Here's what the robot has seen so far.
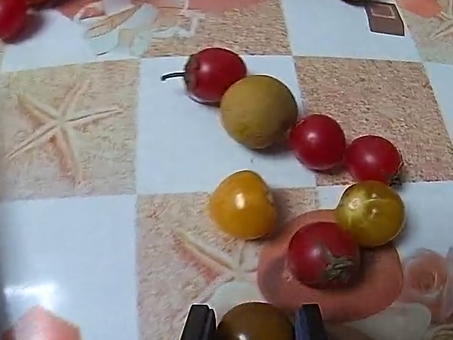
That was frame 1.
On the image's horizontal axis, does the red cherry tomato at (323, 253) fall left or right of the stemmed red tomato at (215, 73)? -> right
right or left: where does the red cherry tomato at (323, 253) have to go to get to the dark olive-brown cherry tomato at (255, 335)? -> left
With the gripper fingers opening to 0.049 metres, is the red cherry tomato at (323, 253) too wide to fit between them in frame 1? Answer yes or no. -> no
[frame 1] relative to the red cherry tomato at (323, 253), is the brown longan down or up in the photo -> up
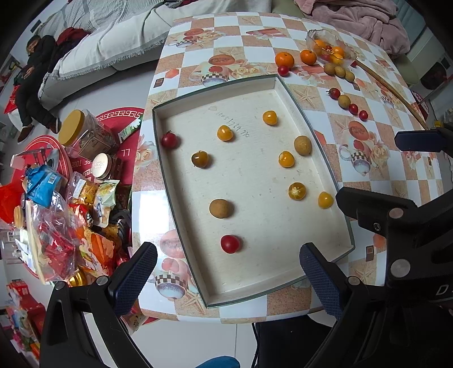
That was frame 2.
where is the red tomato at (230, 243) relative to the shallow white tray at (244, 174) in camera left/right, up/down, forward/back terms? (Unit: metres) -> 0.019 metres to the left / 0.085 metres down / 0.032 metres back
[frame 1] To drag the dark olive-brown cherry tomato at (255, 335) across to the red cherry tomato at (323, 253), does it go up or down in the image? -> up
